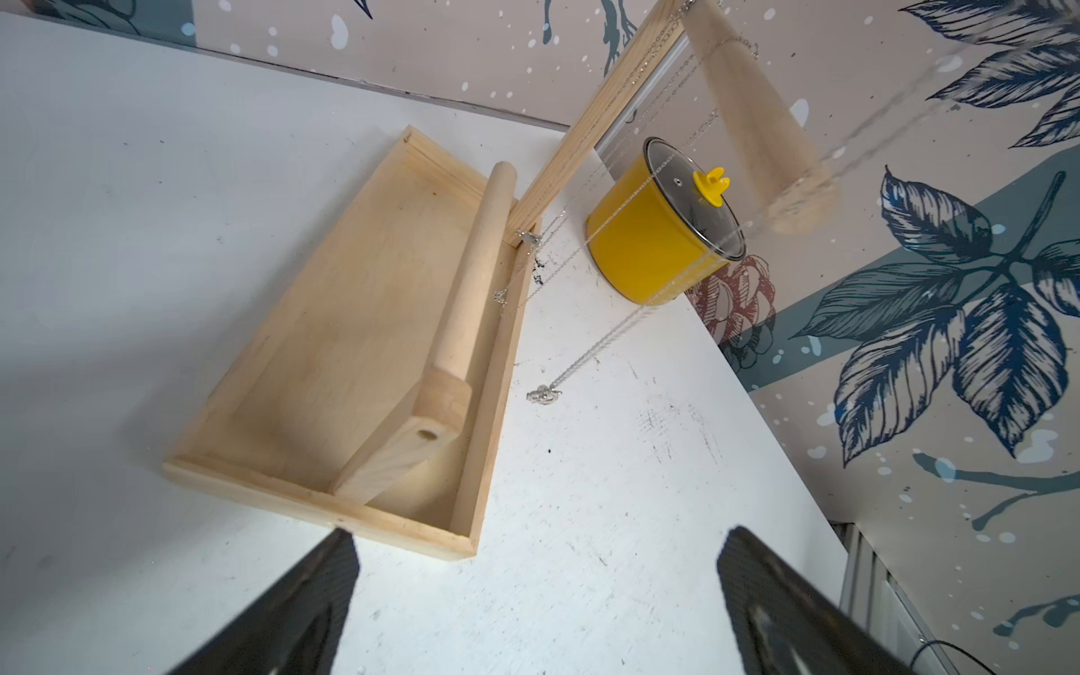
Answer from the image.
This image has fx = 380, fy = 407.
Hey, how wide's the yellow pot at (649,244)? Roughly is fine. 15 cm
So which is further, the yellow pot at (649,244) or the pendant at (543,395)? The yellow pot
